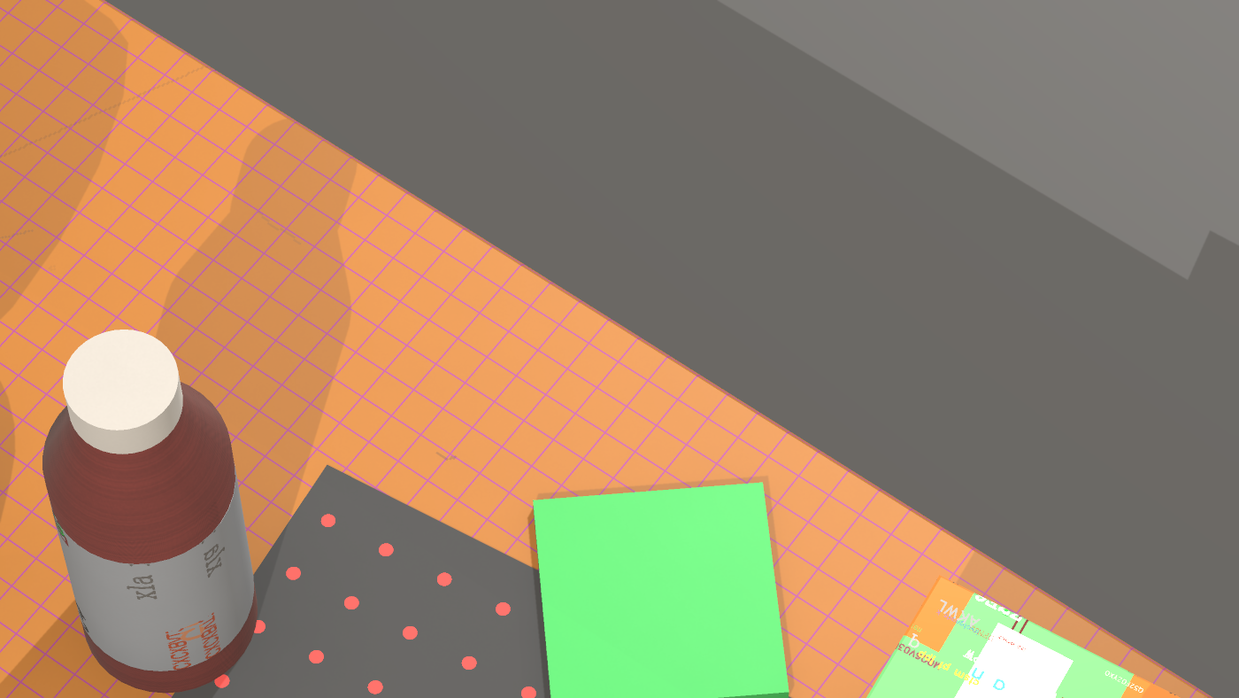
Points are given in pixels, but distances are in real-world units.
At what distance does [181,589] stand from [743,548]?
0.173 m

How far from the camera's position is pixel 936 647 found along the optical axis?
1034 millimetres

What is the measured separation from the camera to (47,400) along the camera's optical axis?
115.4 centimetres

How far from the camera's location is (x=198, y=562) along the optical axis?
104.5 centimetres

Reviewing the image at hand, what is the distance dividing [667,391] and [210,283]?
144 millimetres

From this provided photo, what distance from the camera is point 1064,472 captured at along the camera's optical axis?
5.422ft

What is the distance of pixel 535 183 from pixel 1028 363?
0.275 m

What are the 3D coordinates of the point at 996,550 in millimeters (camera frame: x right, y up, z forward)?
(171, -91, 1748)

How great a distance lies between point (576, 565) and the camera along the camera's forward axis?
1123mm

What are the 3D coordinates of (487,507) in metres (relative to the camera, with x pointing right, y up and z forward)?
(-0.039, -0.047, 1.138)

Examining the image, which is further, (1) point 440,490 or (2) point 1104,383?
(2) point 1104,383

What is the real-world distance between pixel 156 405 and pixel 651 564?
18.9 centimetres

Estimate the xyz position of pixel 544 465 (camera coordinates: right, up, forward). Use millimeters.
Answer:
(-22, -35, 1145)

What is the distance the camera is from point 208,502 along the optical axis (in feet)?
3.370

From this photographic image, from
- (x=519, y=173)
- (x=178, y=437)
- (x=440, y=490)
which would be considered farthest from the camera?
(x=519, y=173)

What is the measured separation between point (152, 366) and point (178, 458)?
2.8cm

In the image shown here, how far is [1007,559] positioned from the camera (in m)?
1.747

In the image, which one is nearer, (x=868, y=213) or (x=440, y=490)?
(x=440, y=490)

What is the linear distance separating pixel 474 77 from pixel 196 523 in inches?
28.11

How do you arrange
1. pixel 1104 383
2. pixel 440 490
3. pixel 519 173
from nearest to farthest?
pixel 440 490, pixel 1104 383, pixel 519 173

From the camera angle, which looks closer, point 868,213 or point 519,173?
point 868,213

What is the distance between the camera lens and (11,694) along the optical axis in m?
1.106

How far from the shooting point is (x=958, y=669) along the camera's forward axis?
3.382 feet
